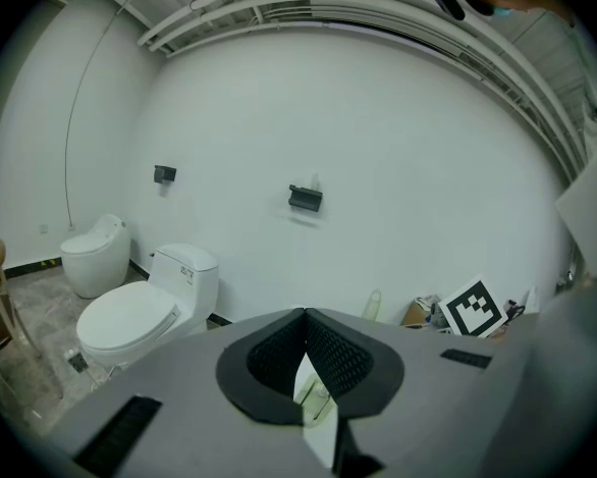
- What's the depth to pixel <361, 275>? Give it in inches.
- It's roughly 32.1 inches from the lens.
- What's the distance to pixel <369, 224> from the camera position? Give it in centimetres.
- 76.7 centimetres from the camera.
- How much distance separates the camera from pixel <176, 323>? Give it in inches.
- Roughly 21.6 inches.
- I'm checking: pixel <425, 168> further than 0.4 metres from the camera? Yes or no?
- Yes.
